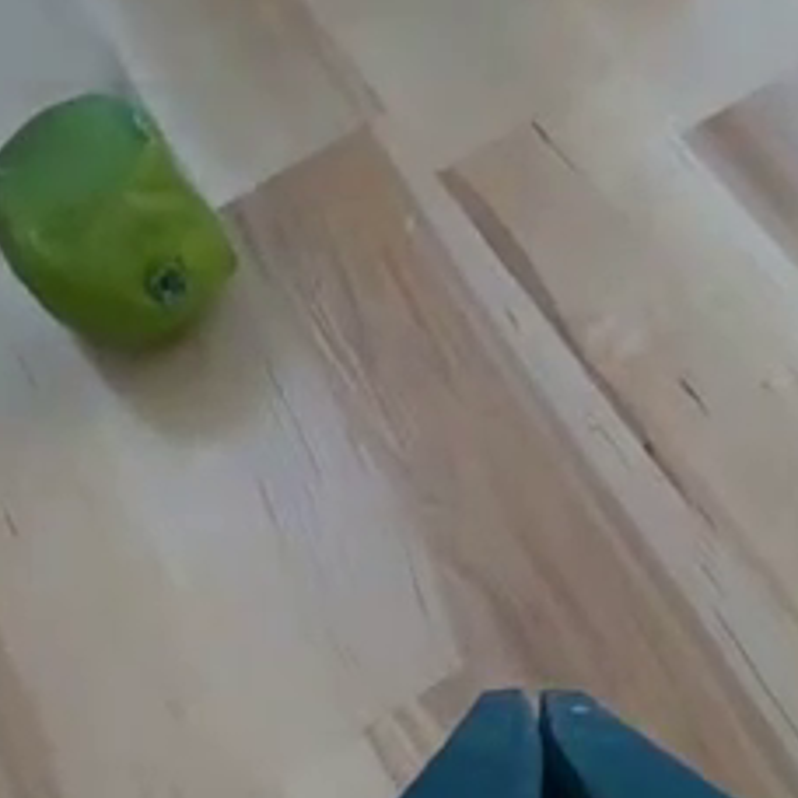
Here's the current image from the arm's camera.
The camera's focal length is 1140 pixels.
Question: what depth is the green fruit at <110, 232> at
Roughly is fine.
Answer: Maybe 20 centimetres.

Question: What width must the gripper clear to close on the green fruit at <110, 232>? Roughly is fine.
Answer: About 3 centimetres, judging by the image.

